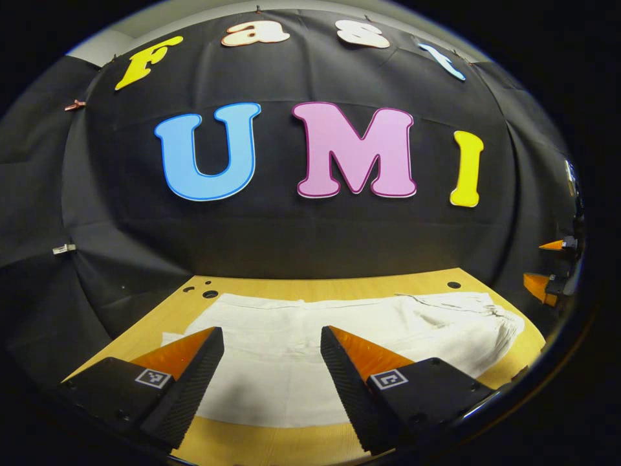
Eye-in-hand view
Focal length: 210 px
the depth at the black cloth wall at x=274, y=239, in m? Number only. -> 0.548
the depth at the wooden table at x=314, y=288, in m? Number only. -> 0.581
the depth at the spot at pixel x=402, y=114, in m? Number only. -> 0.414
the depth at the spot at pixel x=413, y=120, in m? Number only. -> 0.420
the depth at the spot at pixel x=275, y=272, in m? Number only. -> 0.604
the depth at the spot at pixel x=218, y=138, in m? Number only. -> 0.412
